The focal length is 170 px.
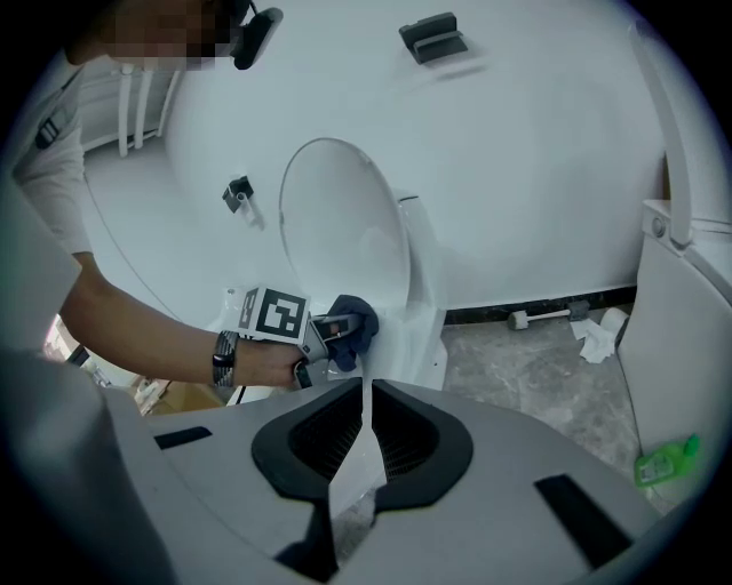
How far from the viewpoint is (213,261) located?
1.325 metres

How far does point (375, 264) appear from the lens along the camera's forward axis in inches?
14.44

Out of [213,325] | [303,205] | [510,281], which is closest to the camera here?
[303,205]

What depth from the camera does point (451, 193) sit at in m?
0.484

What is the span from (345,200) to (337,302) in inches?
8.41

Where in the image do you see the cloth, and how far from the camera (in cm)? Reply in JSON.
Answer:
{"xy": [368, 310], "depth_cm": 28.8}

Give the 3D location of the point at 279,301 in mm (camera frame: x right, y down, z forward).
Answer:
(-104, 8, 190)

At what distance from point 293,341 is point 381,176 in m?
0.308

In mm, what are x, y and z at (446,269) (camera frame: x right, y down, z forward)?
(308, -98, 639)

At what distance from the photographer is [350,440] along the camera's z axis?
86 mm

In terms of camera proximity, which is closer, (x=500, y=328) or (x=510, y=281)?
(x=510, y=281)

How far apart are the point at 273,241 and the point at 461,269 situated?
3.250ft

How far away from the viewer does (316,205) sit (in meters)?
0.372

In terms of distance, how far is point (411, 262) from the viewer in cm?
33.0

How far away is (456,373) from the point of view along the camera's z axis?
567 mm

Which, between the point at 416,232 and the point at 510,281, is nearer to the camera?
the point at 416,232

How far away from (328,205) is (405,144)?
359 millimetres

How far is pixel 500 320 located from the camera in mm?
651
